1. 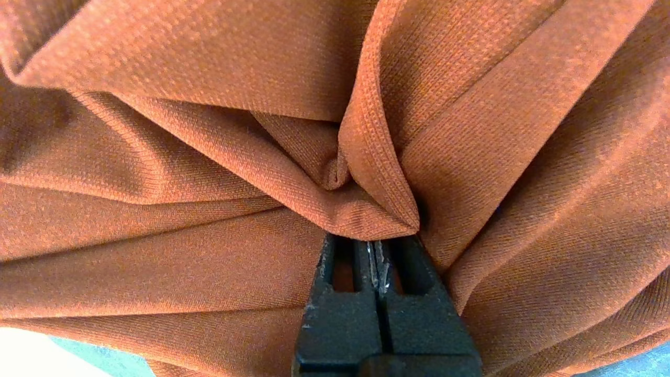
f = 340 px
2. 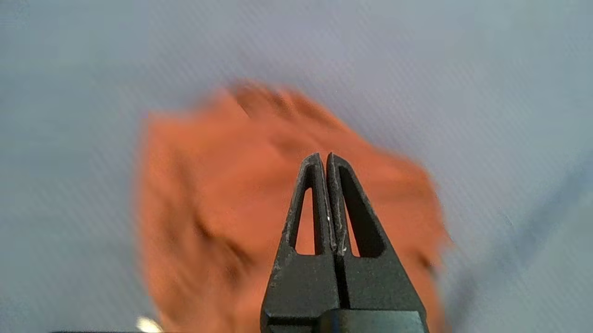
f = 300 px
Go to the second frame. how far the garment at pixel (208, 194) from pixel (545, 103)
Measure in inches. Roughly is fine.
13

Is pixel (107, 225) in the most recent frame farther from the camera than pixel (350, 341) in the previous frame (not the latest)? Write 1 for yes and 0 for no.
1

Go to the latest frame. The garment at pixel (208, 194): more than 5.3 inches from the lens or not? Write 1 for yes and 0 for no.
1

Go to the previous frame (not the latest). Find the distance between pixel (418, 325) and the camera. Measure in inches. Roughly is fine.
3

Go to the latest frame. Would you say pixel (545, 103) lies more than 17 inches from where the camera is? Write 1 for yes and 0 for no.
0

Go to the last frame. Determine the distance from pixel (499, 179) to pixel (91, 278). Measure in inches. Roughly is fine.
15

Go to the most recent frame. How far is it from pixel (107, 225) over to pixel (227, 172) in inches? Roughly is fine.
5

